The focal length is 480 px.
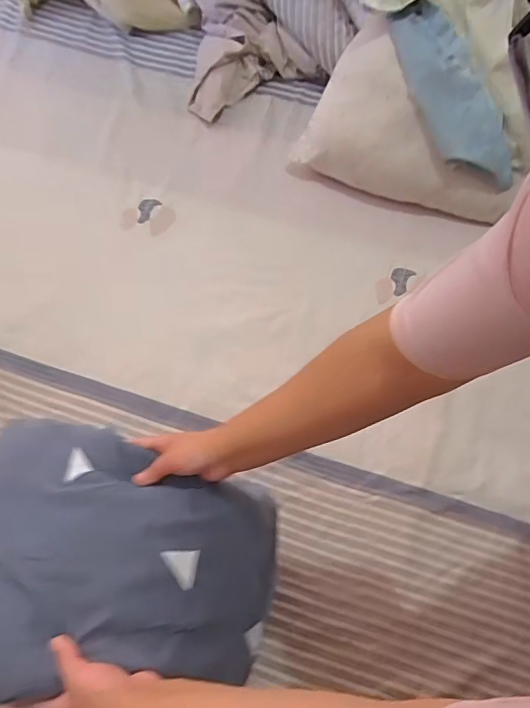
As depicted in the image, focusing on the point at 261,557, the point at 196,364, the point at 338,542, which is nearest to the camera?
the point at 261,557

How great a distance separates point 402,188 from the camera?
1121mm

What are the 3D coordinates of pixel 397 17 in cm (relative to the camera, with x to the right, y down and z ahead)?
(25.3, -63.6, 95.6)

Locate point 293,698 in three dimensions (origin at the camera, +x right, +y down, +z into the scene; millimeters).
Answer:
(22, 264, 345)

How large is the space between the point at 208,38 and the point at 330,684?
1.411m

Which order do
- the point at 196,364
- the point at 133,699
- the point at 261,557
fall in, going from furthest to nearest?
1. the point at 196,364
2. the point at 261,557
3. the point at 133,699

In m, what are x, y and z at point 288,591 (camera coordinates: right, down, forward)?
(0.039, 0.391, 0.755)

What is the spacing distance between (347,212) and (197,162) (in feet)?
1.235

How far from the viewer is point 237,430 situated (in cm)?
53.8

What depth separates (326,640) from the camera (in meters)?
0.728

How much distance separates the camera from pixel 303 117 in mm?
1196

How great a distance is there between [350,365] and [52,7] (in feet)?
4.725

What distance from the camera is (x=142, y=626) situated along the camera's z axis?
472 mm

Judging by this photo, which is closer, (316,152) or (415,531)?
(415,531)

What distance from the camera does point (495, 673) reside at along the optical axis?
699mm

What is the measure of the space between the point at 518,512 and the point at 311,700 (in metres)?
0.619

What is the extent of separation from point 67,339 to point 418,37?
2.940 feet

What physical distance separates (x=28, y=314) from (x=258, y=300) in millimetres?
488

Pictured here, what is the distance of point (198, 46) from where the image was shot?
4.205ft

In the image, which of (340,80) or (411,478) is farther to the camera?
(340,80)

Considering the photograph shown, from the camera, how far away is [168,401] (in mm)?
901

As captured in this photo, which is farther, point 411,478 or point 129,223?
point 129,223

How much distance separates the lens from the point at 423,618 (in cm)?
74.2
